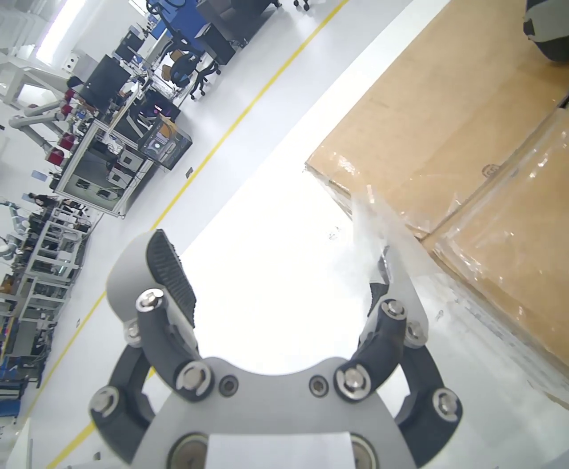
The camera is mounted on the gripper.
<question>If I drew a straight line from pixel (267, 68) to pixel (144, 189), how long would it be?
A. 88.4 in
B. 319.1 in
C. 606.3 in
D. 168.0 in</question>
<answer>A. 88.4 in</answer>
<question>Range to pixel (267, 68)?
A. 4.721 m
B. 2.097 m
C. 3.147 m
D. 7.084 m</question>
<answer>B. 2.097 m</answer>
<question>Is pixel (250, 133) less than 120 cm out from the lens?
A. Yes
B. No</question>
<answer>B. No</answer>
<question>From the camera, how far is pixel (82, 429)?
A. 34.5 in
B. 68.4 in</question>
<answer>B. 68.4 in</answer>
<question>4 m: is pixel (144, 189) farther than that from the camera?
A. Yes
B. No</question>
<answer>B. No</answer>
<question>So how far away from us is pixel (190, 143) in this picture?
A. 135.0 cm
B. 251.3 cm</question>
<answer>B. 251.3 cm</answer>
